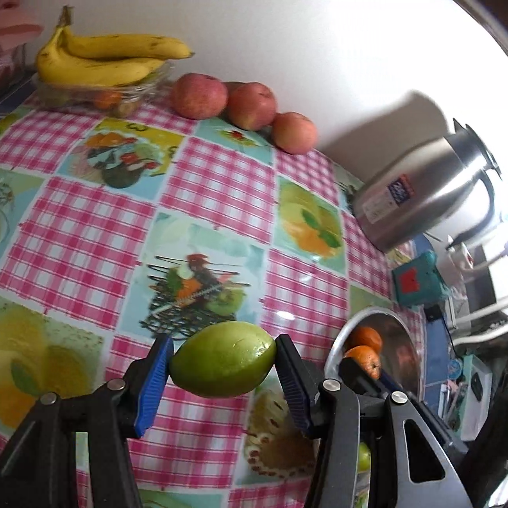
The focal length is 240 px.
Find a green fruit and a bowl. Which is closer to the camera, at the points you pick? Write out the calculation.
Green fruit: pixel (226, 358), depth ≈ 10.2 cm
Bowl: pixel (399, 358), depth ≈ 26.9 cm
Depths: 10.2 < 26.9
Closer to the camera: green fruit
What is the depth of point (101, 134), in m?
0.227
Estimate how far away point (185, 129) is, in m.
0.277
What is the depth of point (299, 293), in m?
0.249
